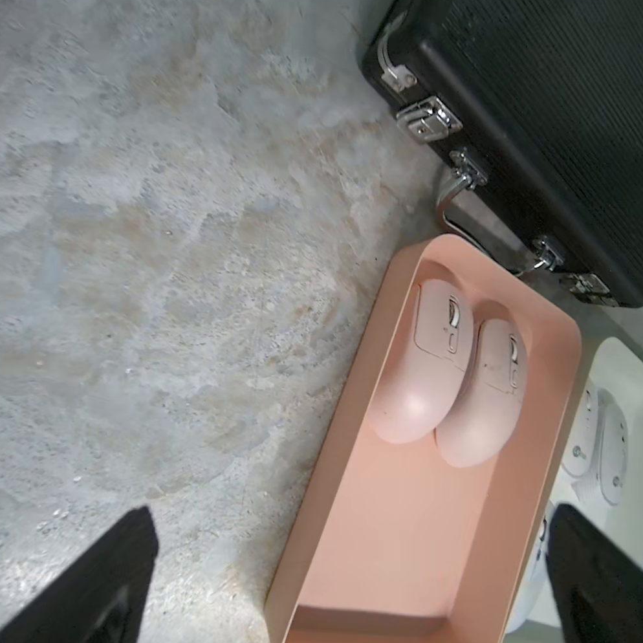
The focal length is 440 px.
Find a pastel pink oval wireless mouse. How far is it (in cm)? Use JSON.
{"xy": [424, 372], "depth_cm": 28.5}
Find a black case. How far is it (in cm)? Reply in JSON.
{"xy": [523, 62], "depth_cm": 27.6}
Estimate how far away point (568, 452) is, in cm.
37.8
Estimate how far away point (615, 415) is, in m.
0.416
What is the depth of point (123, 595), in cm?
8.1
